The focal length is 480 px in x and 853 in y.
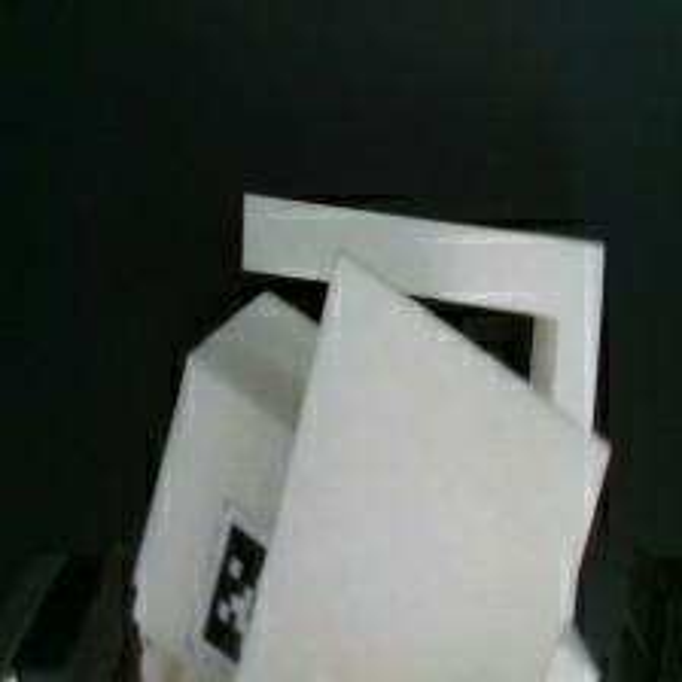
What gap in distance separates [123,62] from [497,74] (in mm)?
197

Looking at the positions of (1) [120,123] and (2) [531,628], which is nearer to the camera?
(2) [531,628]

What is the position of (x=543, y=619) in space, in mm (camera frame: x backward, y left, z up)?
(-95, -39, -32)

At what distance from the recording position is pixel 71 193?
0.855 feet

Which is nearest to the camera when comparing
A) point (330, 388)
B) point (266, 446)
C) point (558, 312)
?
point (330, 388)

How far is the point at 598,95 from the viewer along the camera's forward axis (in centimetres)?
25.0

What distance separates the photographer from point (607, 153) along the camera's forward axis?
0.827 ft

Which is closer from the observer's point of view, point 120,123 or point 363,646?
point 363,646

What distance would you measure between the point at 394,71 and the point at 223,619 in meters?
0.181

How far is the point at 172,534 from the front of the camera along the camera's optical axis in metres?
0.127

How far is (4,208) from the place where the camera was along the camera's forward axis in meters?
0.261

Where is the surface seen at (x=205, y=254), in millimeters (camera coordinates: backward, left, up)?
(-261, 76, 25)

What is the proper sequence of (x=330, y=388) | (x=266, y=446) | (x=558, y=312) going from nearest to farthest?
(x=330, y=388) → (x=266, y=446) → (x=558, y=312)

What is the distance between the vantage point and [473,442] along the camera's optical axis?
0.309 ft

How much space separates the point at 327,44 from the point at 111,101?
0.117 metres

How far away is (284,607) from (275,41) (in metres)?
0.198

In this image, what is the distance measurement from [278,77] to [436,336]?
186mm

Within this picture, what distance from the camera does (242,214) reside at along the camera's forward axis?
0.850 ft

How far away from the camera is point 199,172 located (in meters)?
0.259

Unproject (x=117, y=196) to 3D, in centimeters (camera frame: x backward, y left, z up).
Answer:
(-26.1, 12.3, 4.2)

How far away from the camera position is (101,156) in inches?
10.21

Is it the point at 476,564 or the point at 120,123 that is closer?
the point at 476,564

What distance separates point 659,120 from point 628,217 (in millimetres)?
32
